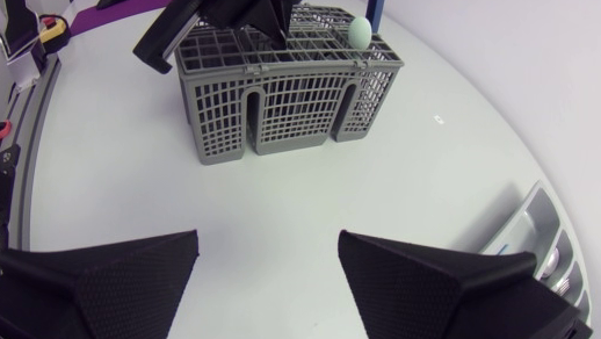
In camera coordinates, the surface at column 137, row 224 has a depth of 219 millimetres.
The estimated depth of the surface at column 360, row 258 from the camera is 90 millimetres.
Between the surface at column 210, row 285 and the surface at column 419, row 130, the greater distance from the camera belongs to the surface at column 419, row 130.
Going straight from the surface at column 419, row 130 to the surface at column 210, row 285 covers 352 millimetres.
